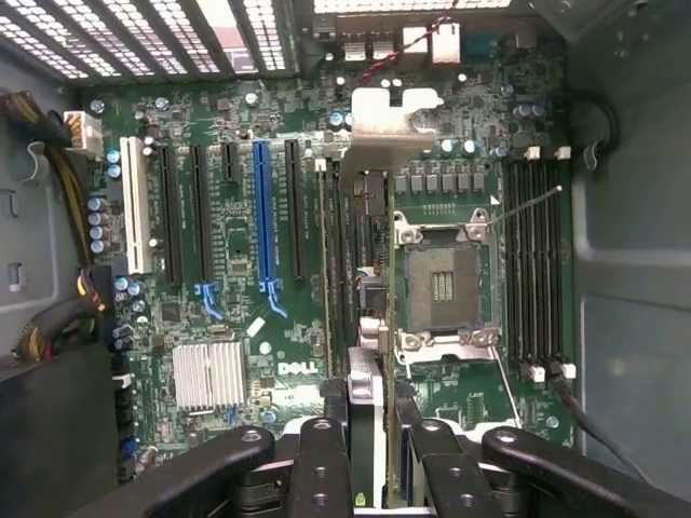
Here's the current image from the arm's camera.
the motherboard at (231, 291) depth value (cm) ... 28.2
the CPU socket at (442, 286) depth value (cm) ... 28.6
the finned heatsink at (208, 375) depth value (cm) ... 27.6
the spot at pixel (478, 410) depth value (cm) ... 29.1
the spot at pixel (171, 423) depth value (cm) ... 28.3
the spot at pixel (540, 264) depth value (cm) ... 28.6
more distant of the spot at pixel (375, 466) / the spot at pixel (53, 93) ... spot at pixel (53, 93)
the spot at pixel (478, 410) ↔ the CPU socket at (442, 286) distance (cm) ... 9.0
